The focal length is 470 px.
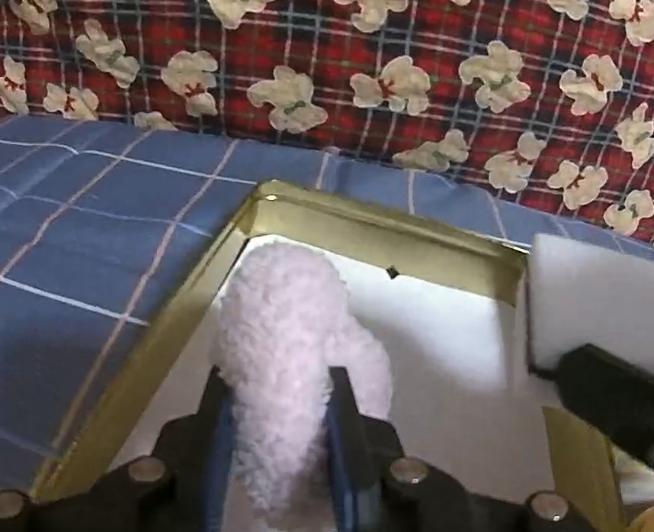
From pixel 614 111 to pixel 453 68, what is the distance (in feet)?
0.644

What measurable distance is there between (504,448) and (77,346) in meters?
0.223

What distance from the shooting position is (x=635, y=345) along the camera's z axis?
0.109 m

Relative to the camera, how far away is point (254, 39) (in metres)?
0.383

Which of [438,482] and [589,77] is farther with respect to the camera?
[589,77]

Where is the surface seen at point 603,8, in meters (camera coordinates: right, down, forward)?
(0.277, -0.245, 0.344)

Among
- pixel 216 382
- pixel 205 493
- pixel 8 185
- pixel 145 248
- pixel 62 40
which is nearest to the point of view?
pixel 205 493

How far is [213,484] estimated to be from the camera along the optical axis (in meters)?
0.077

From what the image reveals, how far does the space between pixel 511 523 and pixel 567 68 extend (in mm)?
449

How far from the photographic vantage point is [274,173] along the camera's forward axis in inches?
16.19

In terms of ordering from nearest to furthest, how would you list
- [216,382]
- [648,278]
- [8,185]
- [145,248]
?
[216,382], [648,278], [145,248], [8,185]

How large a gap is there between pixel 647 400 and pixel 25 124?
0.554m

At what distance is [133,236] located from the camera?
29.5 centimetres

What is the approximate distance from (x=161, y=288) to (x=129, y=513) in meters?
0.211

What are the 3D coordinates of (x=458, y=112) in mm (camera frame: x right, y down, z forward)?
(131, -148, 426)

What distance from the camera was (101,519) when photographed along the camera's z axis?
0.061 meters

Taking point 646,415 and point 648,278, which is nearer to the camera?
point 646,415

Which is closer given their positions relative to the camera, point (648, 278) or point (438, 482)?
point (438, 482)

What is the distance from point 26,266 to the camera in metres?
0.246

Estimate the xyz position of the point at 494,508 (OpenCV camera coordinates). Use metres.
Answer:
(0.032, 0.044, 0.073)

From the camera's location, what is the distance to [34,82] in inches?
16.79

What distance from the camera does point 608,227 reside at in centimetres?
50.6

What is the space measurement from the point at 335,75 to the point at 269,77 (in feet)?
0.201
